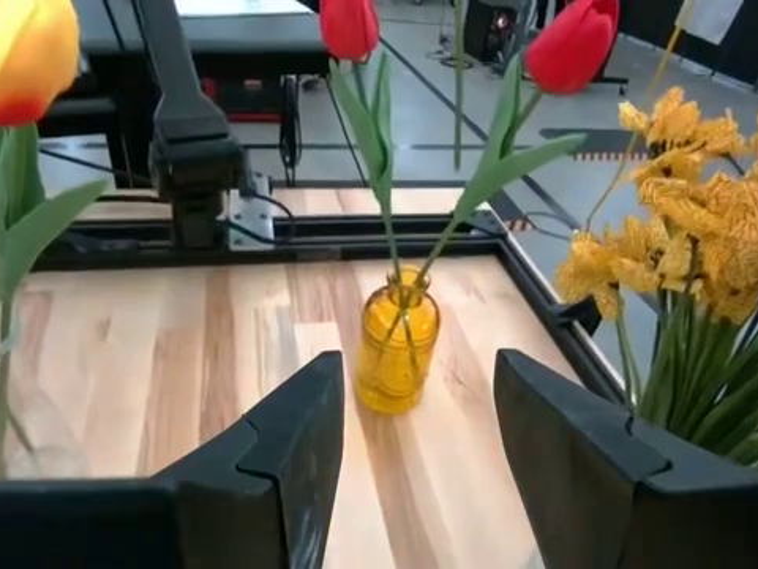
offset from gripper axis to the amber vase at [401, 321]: right 1.2 centimeters and down 11.6 centimeters
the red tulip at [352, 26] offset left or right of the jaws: left 2.2 centimeters
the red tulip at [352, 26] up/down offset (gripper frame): up 9.1 centimeters
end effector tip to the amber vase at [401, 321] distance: 30.5 centimeters
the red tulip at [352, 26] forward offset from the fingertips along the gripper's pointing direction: 20.9 centimeters
